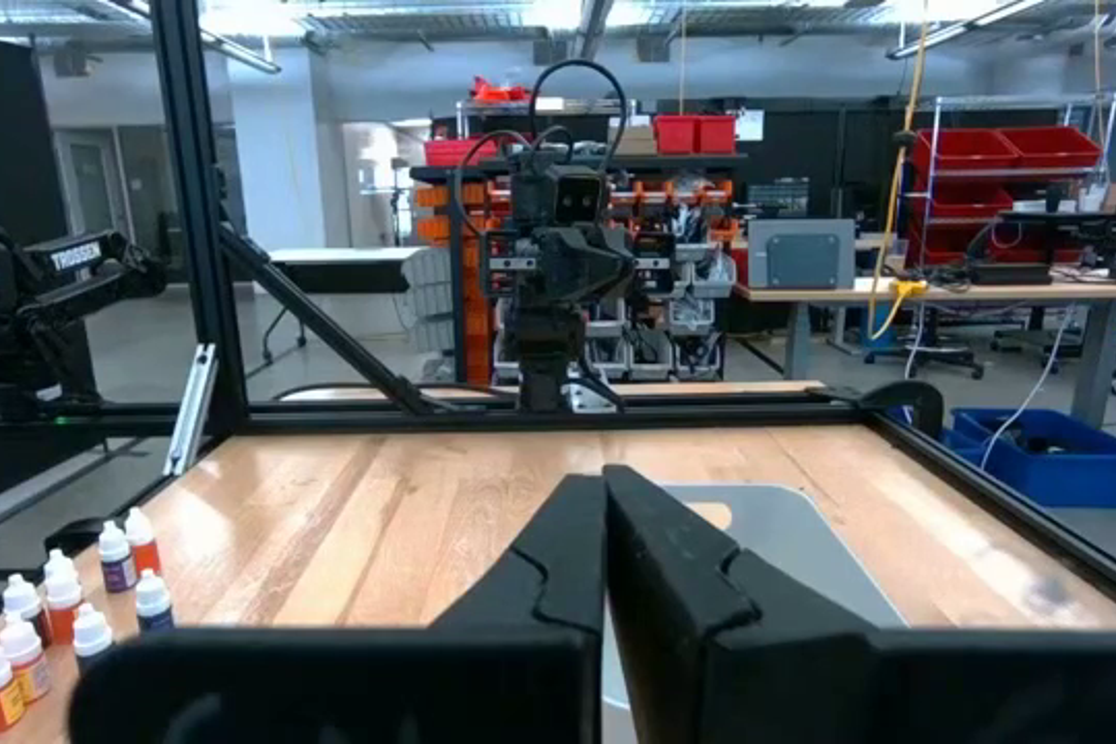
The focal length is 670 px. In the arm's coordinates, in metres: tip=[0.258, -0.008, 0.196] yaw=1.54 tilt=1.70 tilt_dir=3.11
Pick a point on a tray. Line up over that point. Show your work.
Tray: pixel (813, 546)
Spot straight below the gripper: below the picture
Error right in the picture ≈ 0.136 m
Error up in the picture ≈ 0.229 m
Picture right, in the arm's axes = (cos(yaw), sin(yaw)) = (cos(1.54), sin(1.54)) = (0.031, 1.000)
Picture up, in the arm's axes = (-sin(yaw), cos(yaw)) = (-1.000, 0.031)
Move = error right * picture right + error up * picture up = 0.136 * (0.031, 1.000) + 0.229 * (-1.000, 0.031) = (-0.225, 0.143) m
New position = tip + move = (0.258, -0.008) + (-0.225, 0.143) = (0.033, 0.135) m
Distance to move = sqrt((-0.225)^2 + 0.143^2) = 0.267 m
Lined up before the move (within 0.02 m)? 0.267 >= 0.02, so no
